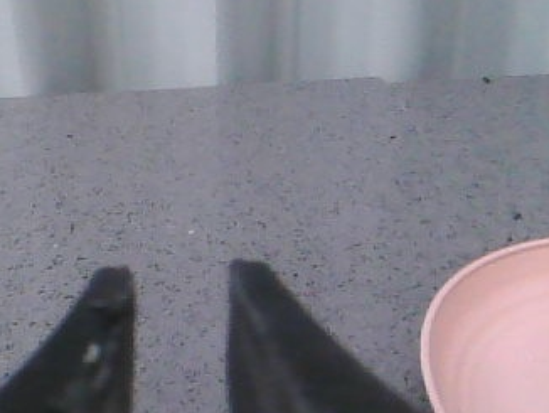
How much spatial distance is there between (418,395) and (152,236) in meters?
0.168

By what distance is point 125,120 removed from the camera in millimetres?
585

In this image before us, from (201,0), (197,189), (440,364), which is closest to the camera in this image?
(440,364)

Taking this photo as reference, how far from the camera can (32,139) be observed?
55.5 centimetres

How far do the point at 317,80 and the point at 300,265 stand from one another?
26.4 centimetres

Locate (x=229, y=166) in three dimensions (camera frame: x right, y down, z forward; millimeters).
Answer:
(-28, -25, 527)

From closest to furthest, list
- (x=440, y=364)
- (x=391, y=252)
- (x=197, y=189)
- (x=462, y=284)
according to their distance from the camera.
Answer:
(x=440, y=364), (x=462, y=284), (x=391, y=252), (x=197, y=189)

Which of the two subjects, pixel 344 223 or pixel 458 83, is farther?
pixel 458 83

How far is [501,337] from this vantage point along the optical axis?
1.247ft

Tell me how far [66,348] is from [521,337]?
0.325 metres

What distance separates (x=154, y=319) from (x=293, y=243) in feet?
0.313

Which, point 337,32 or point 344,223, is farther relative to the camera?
point 337,32

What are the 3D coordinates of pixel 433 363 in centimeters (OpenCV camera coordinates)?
(6.0, 5.9, 33.8)

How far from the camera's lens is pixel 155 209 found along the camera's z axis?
1.571 feet

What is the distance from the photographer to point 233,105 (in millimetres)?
611

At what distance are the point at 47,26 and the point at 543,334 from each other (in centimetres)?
40.7

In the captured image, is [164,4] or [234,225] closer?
[234,225]

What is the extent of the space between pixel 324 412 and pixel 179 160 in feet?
1.510

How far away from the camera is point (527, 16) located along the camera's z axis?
0.657m

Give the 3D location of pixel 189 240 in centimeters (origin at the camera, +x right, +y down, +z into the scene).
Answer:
(-4.6, 1.8, 45.2)

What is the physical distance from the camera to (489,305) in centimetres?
38.8

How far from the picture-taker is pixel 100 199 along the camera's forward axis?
0.486m

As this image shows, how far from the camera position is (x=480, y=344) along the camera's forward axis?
37.3 cm
